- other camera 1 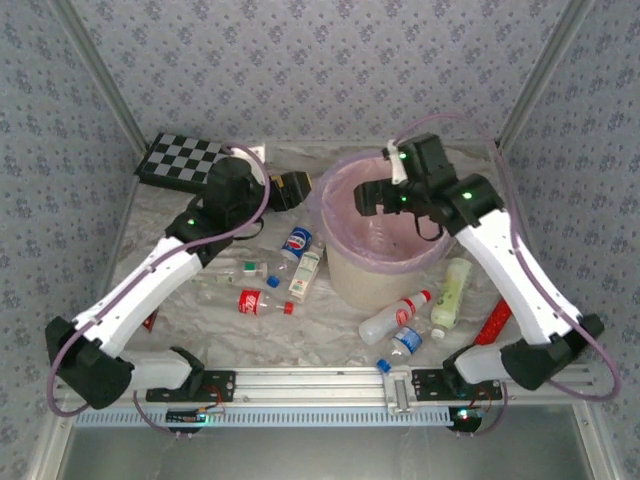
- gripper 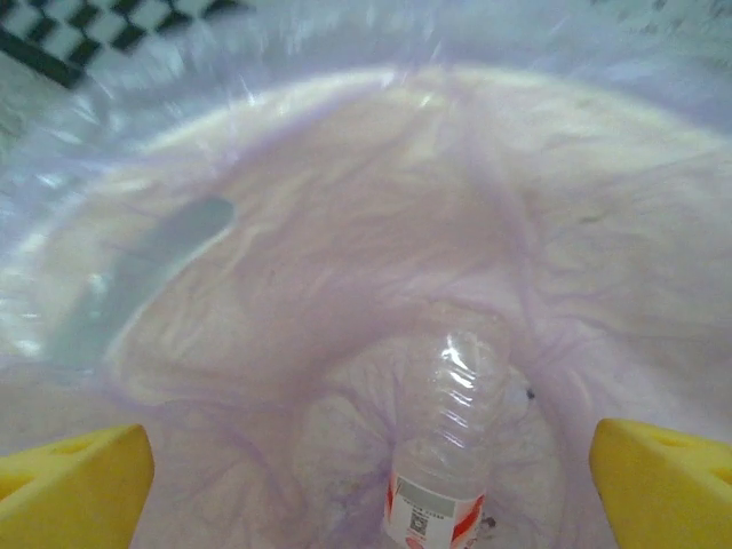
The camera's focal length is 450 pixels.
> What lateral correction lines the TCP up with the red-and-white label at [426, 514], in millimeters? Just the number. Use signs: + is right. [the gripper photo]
+37
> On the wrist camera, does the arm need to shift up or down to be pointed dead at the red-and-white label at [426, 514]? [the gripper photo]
down
